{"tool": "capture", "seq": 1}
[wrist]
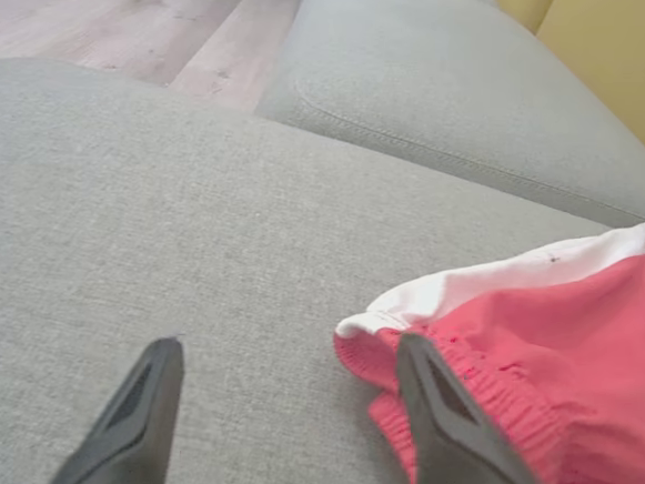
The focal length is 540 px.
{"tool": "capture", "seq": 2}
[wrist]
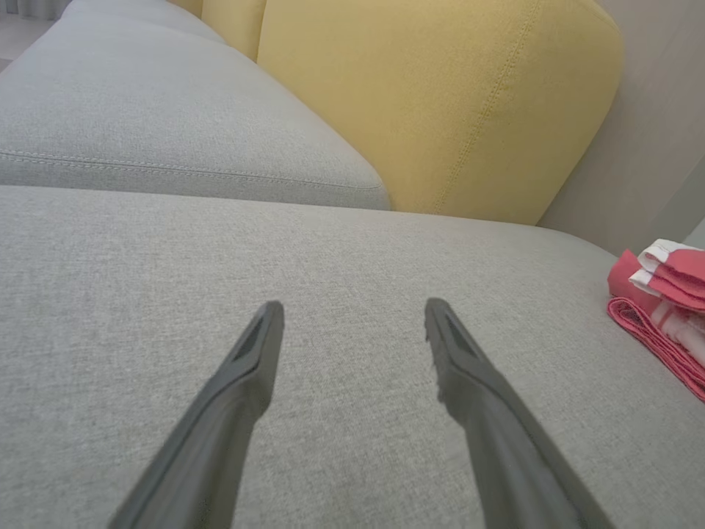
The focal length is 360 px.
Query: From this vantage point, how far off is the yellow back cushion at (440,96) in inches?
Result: 22.0
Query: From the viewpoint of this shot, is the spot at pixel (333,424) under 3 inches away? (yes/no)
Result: no
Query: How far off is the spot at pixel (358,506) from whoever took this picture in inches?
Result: 4.8
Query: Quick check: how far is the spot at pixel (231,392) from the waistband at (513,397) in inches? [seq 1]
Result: 3.9
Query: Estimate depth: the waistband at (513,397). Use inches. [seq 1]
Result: 6.5
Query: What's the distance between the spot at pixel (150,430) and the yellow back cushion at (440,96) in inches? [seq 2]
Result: 22.7
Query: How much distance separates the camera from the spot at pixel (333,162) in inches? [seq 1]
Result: 15.7
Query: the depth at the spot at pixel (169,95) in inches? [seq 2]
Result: 20.1
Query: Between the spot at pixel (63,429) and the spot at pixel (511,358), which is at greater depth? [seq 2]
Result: spot at pixel (511,358)
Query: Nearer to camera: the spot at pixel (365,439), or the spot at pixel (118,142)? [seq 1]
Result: spot at pixel (365,439)
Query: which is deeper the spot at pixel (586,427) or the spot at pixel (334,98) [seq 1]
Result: spot at pixel (334,98)
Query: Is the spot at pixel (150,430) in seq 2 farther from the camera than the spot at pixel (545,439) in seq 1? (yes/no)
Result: no
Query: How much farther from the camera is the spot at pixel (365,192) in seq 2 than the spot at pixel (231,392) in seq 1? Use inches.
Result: 14.4
